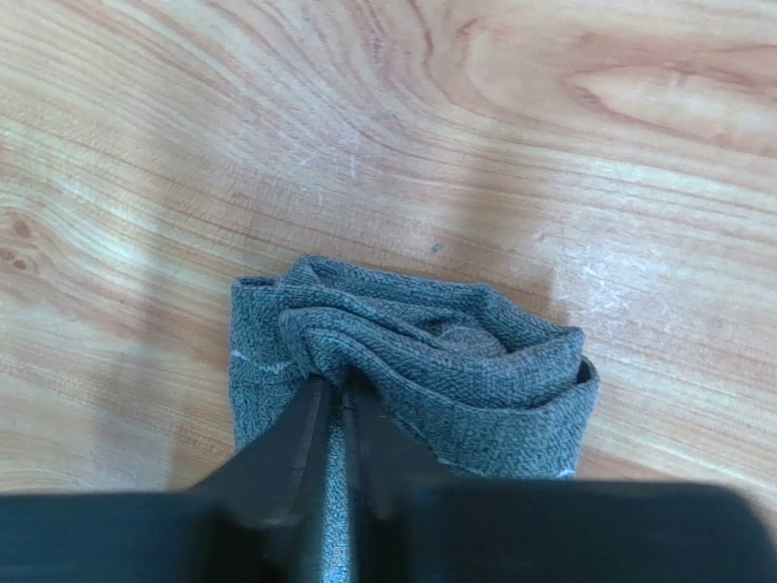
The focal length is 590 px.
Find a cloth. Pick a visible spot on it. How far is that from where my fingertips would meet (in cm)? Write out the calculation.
Where the fingertips would meet: pixel (333, 392), depth ≈ 14.9 cm
Cloth: pixel (482, 375), depth ≈ 13.8 cm
Ahead = object depth − fingertip depth = 13.8 − 14.9 = -1.1 cm
Right of the fingertips ≈ 3.5 cm
Down from the fingertips ≈ -0.5 cm
Distance = √(ahead² + right² + down²) = √((-1.1)² + 3.5² + (-0.5)²) = 3.7 cm
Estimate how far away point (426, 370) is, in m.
0.14
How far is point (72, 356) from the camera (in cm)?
18.6
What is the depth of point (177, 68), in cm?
15.0
